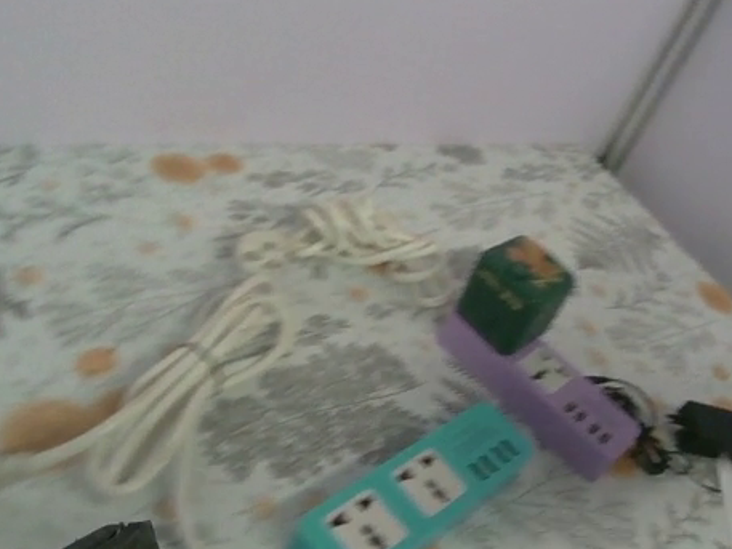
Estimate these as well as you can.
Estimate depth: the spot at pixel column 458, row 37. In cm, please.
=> That's 65.6 centimeters.
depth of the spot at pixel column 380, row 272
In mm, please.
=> The camera is 564 millimeters from the spot at pixel column 380, row 272.
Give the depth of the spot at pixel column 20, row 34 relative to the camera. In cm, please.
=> Looks like 50.7 centimeters.
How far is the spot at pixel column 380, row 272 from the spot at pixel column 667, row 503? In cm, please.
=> Close to 27.9 centimeters.
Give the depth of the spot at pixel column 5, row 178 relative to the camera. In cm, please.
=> 53.2 centimeters, roughly.
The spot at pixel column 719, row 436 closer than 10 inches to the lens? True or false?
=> False
